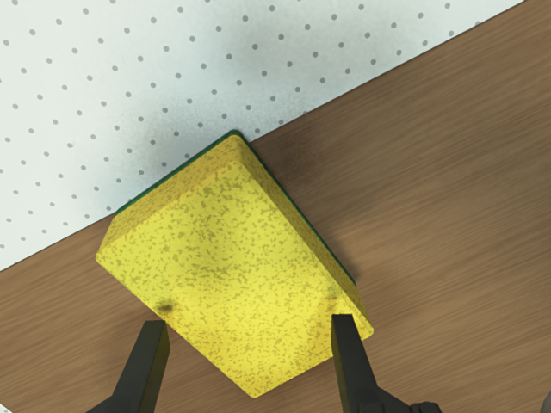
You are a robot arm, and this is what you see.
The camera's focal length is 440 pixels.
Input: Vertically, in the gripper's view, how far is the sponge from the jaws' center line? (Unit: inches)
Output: Offset is 0.6 in up.
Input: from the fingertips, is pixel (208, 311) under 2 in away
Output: yes
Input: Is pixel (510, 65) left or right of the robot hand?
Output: Right, no doubt.
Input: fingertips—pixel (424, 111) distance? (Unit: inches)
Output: It measures 4.5 in.
